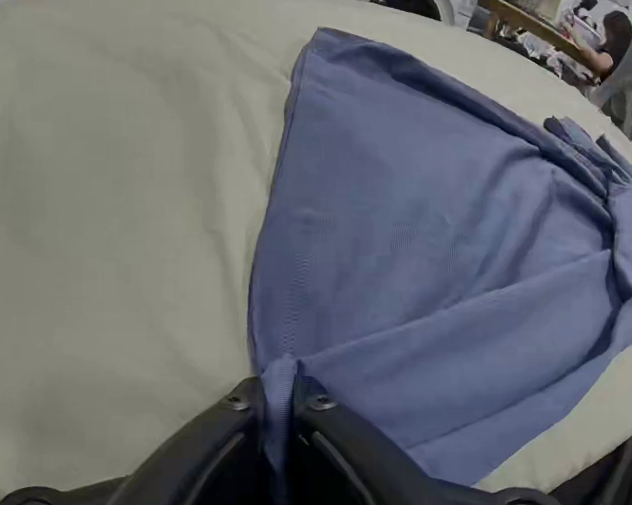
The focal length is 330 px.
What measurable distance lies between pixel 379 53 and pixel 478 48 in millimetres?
626

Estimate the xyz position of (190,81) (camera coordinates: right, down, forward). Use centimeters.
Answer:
(-9.0, -12.7, 21.2)

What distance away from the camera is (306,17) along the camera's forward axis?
1.366 feet

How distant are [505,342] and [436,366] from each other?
0.05 metres

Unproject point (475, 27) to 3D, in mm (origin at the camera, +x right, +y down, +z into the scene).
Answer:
(790, -1035, 1227)

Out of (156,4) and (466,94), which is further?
(156,4)

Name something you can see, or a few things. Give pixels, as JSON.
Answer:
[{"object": "shirt", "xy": [439, 239]}]

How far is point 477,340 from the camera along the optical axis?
16.8cm

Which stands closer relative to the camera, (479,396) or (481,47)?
(479,396)

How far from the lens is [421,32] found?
58.0 centimetres

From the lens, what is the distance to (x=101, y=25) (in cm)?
26.9

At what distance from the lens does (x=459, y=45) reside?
0.61 meters

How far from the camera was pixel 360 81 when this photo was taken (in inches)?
10.72

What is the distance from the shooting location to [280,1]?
0.50 m

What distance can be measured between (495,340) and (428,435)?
6.5cm

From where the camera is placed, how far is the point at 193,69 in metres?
0.22

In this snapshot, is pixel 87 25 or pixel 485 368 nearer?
pixel 485 368

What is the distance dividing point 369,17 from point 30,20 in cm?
61.1
